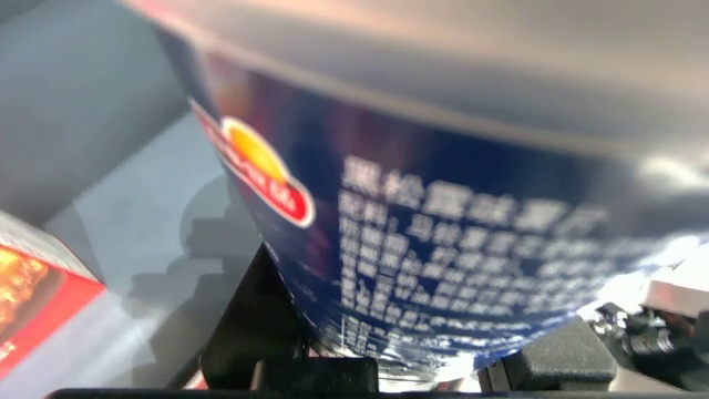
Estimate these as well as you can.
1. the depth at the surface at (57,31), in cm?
It's roughly 25.6 centimeters from the lens.
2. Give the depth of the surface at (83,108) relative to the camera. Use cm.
Roughly 23.4 centimeters from the viewpoint.
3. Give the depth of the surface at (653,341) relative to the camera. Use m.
I'd say 0.390 meters.
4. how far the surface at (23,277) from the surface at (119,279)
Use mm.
approx 51 millimeters
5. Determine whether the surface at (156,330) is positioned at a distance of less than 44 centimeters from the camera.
yes
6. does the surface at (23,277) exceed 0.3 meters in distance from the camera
no
